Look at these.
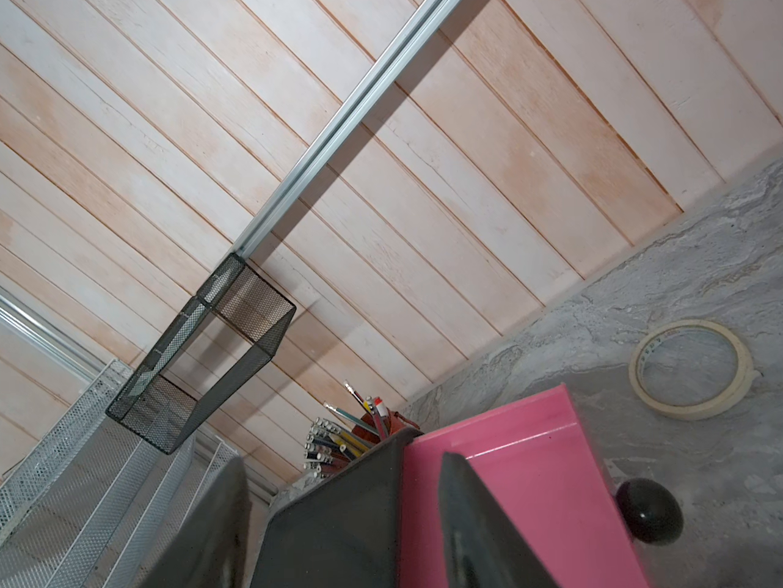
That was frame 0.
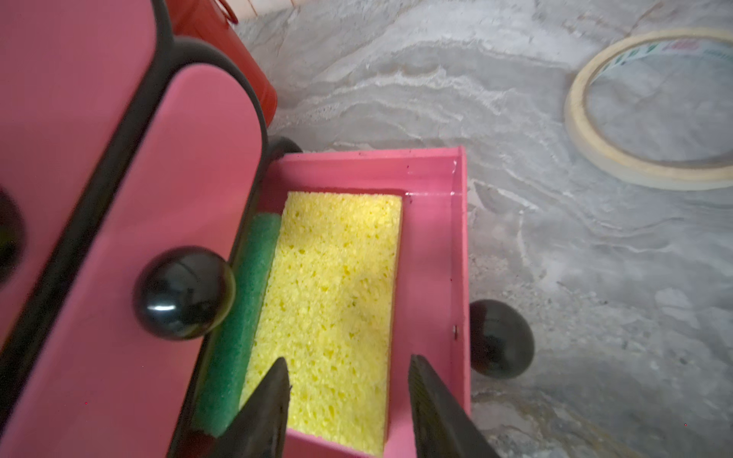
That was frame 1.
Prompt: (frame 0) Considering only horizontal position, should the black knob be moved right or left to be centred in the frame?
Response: Left.

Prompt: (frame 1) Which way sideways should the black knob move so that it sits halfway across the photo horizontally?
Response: Right.

